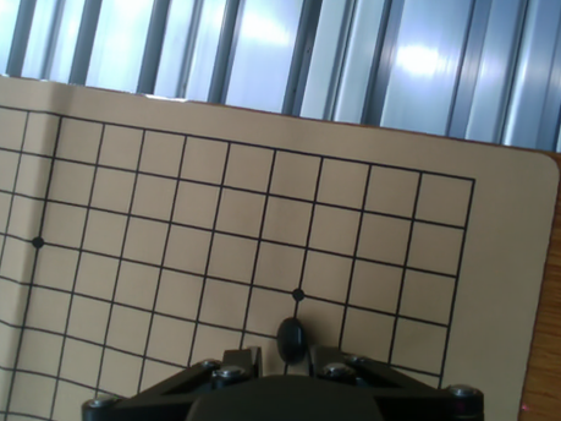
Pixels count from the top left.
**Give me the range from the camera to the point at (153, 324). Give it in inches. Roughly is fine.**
11

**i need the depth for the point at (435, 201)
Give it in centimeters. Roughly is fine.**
26

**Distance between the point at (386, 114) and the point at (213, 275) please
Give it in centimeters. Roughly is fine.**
12

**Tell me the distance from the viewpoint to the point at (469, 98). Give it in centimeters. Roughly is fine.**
26

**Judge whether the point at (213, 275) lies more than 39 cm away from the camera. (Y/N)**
N.

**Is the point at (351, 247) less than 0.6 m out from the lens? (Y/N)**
Y.

